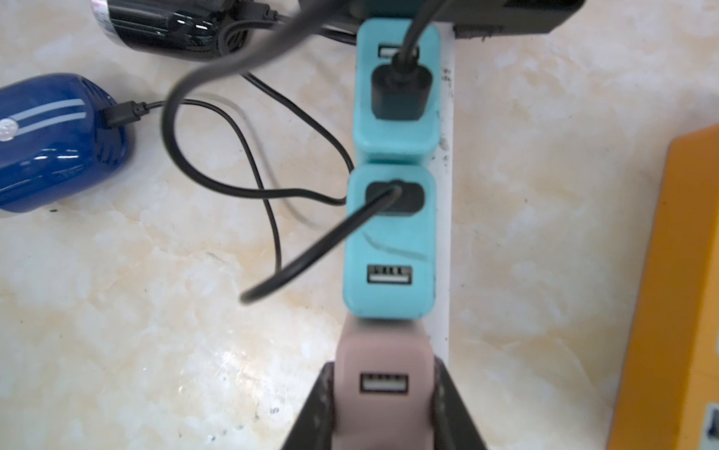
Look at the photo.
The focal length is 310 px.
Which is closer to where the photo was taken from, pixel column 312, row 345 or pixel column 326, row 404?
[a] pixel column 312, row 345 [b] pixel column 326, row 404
b
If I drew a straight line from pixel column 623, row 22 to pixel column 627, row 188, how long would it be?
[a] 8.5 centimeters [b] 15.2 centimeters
a
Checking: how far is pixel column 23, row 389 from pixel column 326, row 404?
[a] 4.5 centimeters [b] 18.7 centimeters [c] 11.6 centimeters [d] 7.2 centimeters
b
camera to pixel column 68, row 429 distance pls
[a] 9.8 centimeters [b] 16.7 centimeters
b
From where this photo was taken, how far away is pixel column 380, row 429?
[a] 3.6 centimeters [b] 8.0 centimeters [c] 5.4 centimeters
b
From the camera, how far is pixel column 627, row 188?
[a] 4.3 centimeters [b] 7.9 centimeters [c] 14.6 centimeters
c
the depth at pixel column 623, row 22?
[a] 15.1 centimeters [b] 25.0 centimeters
a
